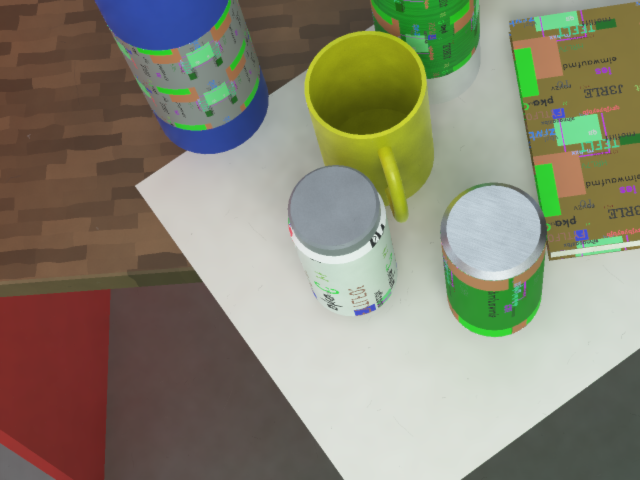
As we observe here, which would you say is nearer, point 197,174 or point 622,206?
point 622,206

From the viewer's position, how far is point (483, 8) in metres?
1.007

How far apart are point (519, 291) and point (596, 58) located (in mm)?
227

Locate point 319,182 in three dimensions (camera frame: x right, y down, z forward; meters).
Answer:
(0.000, -0.037, 0.825)

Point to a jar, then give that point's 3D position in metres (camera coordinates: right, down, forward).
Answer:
(343, 239), at (0.015, 0.000, 0.809)

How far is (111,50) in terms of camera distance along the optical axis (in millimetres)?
1036

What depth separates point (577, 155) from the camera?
932mm

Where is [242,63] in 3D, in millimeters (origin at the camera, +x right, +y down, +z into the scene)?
(-54, -124, 913)

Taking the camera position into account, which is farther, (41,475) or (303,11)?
(41,475)

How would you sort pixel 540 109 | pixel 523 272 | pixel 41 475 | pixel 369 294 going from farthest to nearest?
pixel 41 475, pixel 540 109, pixel 369 294, pixel 523 272

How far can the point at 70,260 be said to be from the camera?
0.971 m

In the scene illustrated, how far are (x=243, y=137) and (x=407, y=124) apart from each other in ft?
0.561

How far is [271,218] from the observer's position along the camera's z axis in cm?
96.2

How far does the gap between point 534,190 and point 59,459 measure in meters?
0.782

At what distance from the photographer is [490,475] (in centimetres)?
162.1

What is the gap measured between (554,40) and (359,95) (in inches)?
5.99

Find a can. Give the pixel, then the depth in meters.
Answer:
(494, 258), 0.798 meters

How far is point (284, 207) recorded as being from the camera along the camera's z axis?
3.164ft

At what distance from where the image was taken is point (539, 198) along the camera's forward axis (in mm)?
940
